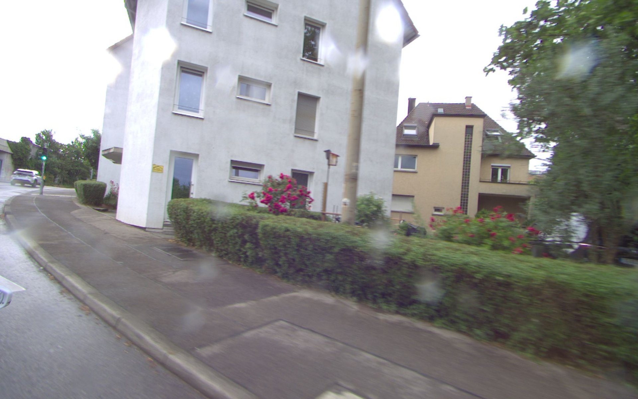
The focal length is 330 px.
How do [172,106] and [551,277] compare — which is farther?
[172,106]

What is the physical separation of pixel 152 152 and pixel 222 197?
244 centimetres

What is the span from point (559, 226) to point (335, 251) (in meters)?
3.81

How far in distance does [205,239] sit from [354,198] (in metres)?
3.80

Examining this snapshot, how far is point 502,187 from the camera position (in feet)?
77.4

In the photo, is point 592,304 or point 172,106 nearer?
point 592,304

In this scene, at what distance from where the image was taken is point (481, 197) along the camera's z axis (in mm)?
25494

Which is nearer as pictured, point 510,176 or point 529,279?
point 529,279

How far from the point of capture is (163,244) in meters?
7.99

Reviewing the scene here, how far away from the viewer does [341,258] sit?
5.11 metres

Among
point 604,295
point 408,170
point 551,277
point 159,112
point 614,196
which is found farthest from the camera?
point 408,170

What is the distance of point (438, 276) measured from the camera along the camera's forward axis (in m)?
4.10

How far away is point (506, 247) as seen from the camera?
18.3 ft

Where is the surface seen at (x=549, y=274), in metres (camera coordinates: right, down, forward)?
(2.46, 0.68, 3.53)

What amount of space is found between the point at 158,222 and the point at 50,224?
2.67 meters

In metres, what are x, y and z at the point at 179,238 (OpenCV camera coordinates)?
(-3.67, 0.75, 8.51)

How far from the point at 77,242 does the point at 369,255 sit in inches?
254

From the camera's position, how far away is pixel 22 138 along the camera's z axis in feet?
180

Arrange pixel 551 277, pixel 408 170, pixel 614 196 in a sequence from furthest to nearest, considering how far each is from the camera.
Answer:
1. pixel 408 170
2. pixel 614 196
3. pixel 551 277

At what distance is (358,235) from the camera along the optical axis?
5157mm

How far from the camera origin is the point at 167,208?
10.4m

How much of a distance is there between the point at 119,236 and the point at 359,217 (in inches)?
251

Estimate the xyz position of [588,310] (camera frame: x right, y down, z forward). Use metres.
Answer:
(2.70, 0.99, 3.31)
